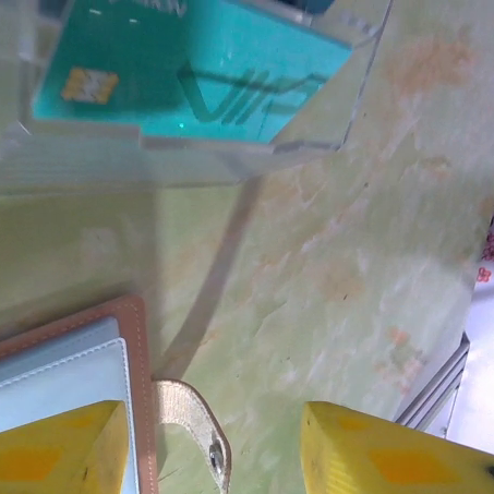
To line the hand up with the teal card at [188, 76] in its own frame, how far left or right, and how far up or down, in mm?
Left 7 mm; up 61 mm.
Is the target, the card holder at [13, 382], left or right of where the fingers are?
Left.
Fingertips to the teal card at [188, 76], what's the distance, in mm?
Approx. 74 mm.
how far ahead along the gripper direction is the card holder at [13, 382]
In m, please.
Approx. 0.015 m.
